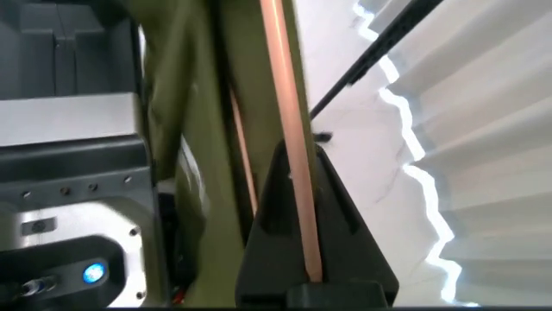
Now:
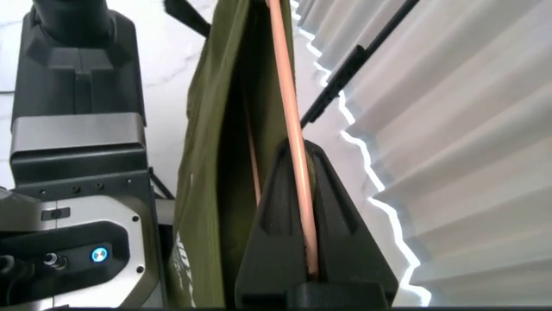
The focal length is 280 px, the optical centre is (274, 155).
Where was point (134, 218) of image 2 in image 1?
[132, 232]
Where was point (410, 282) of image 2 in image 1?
[440, 256]
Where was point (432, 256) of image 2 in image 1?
[468, 232]
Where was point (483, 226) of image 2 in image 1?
[538, 210]
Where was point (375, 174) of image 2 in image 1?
[416, 139]
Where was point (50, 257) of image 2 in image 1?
[29, 288]
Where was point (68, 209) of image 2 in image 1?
[53, 220]
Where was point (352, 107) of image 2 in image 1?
[396, 60]
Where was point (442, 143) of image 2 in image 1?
[502, 111]
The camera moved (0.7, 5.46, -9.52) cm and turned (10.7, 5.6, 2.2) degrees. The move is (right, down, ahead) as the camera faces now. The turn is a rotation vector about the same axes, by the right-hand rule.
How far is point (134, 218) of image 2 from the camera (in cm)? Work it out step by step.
Match in image 1: (132, 232)
Lens distortion: small
With the camera's turn undone = (132, 232) rotated by (-10.7, -5.6, -2.2) degrees = (87, 306)
Shift in y = 306 - 218 = 88 px
Pixels from centre = 306 - 155 = 151 px
Depth = (focal length * move down - pixels from centre * move ahead) / shift = (280 * 5.46 - 151 * (-9.52)) / 88 = (1528.8 - (-1437.52)) / 88 = 2966.32 / 88 = 33.7 cm
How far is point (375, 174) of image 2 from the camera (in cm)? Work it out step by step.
Match in image 1: (416, 139)
Lens distortion: small
With the camera's turn undone = (416, 139) rotated by (-10.7, -5.6, -2.2) degrees = (384, 186)
Shift in y = 186 - 174 = 12 px
Pixels from centre = 186 - 155 = 31 px
Depth = (focal length * move down - pixels from centre * move ahead) / shift = (280 * 5.46 - 31 * (-9.52)) / 12 = (1528.8 - (-295.12)) / 12 = 1823.92 / 12 = 152.0 cm
